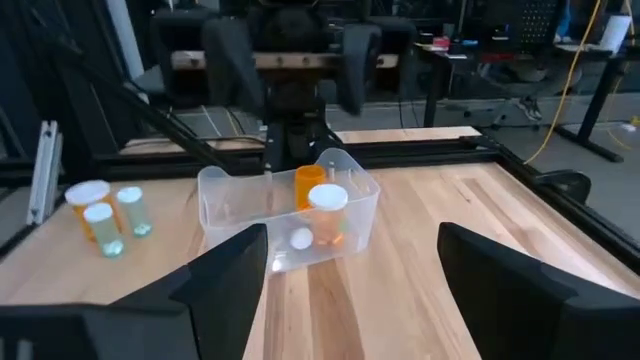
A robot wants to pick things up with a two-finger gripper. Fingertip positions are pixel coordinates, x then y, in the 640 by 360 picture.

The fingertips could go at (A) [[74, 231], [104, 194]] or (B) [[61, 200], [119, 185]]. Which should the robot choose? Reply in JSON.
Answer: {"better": "A", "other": "misses"}

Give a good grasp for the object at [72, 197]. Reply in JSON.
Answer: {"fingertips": [[80, 237], [116, 199]]}

